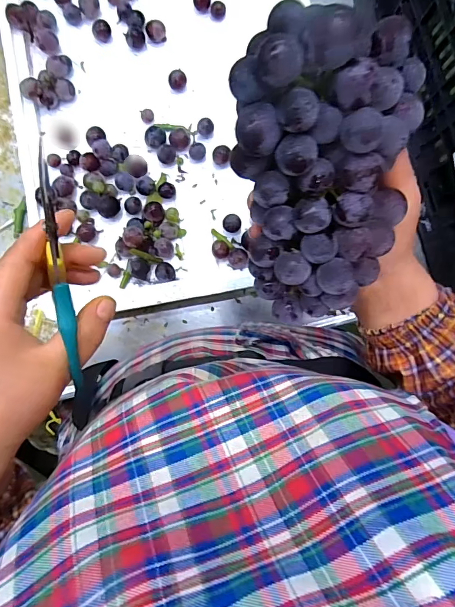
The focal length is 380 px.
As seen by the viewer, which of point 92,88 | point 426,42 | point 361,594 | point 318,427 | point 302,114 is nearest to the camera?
point 361,594

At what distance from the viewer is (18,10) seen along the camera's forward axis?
43.9 centimetres

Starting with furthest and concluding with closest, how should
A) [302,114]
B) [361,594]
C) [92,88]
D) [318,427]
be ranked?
[92,88], [318,427], [302,114], [361,594]

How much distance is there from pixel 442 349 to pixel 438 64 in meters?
0.305

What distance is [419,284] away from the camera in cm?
29.6

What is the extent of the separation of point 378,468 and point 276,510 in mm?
53

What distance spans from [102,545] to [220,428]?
0.265 feet

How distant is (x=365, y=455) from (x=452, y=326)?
159 millimetres

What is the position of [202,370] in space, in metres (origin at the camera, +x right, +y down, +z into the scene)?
(-0.018, 0.046, 0.268)

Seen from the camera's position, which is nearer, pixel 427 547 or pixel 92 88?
pixel 427 547

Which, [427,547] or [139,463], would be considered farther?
[139,463]

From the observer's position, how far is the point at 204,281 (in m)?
0.465

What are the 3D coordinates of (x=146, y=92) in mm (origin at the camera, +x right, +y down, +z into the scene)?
(-105, -274, 487)

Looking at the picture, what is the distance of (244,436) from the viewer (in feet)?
0.722

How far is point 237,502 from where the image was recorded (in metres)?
0.197

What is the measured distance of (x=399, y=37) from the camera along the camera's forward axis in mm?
197

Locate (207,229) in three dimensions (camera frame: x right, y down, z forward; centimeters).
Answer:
(-2.5, -9.3, 47.4)

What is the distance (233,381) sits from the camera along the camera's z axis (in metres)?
0.240

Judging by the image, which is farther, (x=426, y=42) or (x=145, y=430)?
(x=426, y=42)

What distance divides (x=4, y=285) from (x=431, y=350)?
29.9cm

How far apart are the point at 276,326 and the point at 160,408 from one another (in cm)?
18.8

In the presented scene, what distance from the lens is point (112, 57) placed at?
480 mm

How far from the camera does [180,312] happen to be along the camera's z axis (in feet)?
1.595
